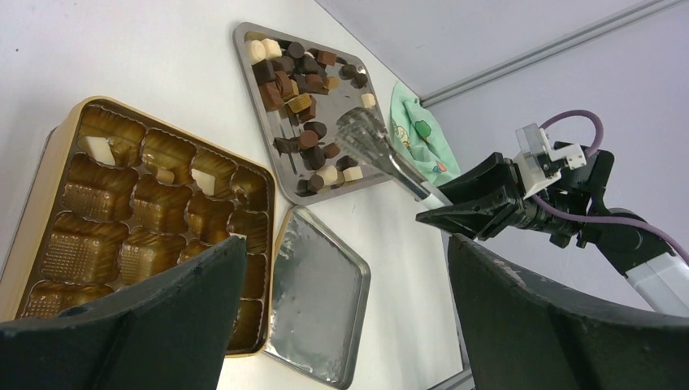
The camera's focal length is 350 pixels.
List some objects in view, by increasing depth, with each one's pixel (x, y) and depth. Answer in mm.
white chocolate piece: [98, 149]; 260 mm
gold plastic chocolate tray: [120, 196]; 271 mm
white chocolate piece: [205, 181]; 329 mm
brown chocolate piece: [263, 71]; 456 mm
white chocolate piece: [256, 50]; 462 mm
brown chocolate piece: [271, 97]; 463 mm
white chocolate piece: [273, 49]; 485 mm
brown chocolate piece: [287, 64]; 496 mm
brown chocolate piece: [307, 140]; 499 mm
gray tray with chocolates: [299, 88]; 517 mm
white chocolate piece: [328, 173]; 522 mm
brown chocolate piece: [295, 50]; 527 mm
brown chocolate piece: [319, 128]; 530 mm
brown chocolate piece: [331, 150]; 543 mm
brown chocolate piece: [346, 162]; 578 mm
white chocolate piece: [354, 173]; 579 mm
brown chocolate piece: [324, 57]; 597 mm
white chocolate piece: [368, 100]; 698 mm
brown chocolate piece: [360, 80]; 703 mm
green cloth: [415, 134]; 848 mm

